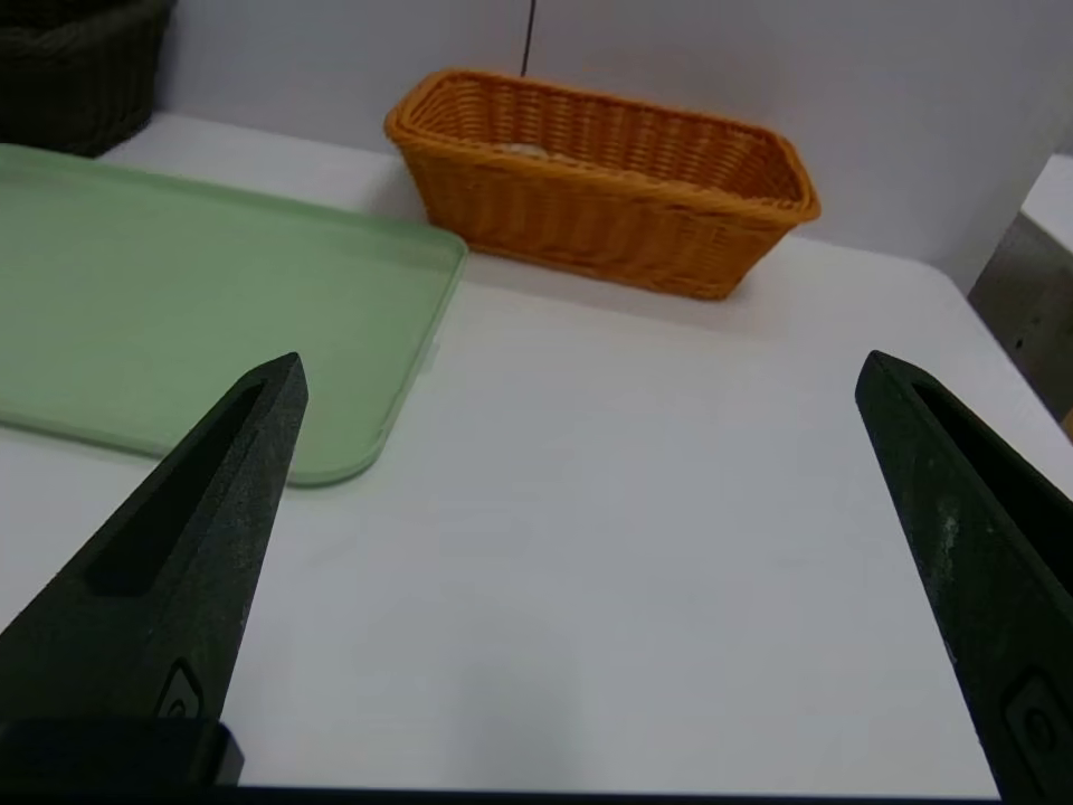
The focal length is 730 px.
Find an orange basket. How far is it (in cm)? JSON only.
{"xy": [599, 211], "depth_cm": 47.7}
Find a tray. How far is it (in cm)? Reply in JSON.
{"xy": [75, 291], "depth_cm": 41.8}
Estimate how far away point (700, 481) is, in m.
0.369
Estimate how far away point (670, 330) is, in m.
0.485
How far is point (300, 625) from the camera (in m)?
0.270
